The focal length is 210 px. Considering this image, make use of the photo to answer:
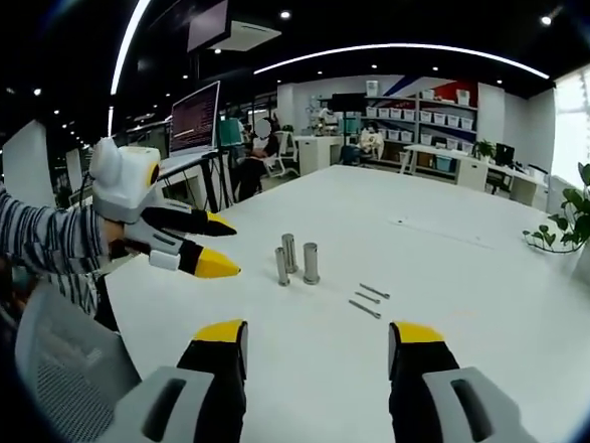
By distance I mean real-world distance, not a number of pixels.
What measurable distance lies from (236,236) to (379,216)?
14.21 inches

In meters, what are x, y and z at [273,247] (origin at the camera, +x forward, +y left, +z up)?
(0.427, 0.043, -0.052)

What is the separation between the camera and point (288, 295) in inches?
11.83

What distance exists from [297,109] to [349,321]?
21.600 ft

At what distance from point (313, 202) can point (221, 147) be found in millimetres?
1417

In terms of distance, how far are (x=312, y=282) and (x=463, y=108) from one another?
5.36m

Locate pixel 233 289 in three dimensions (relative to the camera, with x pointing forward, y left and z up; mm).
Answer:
(318, 99, -107)

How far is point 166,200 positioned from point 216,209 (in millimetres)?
688

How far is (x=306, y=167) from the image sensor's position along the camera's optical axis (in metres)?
3.62

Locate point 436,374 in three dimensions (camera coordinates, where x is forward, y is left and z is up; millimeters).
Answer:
(47, -48, -52)

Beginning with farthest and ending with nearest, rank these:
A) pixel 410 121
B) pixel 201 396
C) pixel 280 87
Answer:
pixel 280 87, pixel 410 121, pixel 201 396

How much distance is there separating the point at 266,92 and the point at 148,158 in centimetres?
655.0

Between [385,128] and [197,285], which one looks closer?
[197,285]

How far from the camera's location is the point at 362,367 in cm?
18.3

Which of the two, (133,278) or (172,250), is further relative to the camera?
(133,278)

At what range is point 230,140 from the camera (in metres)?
1.72

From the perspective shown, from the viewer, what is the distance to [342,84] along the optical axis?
484.5cm

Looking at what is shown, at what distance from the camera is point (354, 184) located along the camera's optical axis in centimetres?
80.1

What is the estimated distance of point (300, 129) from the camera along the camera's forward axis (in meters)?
5.74

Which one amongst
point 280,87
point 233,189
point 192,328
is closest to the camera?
point 192,328

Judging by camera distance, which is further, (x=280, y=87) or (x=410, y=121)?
(x=280, y=87)

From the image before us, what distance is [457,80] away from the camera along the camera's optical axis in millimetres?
3044

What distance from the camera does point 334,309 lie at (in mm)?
268
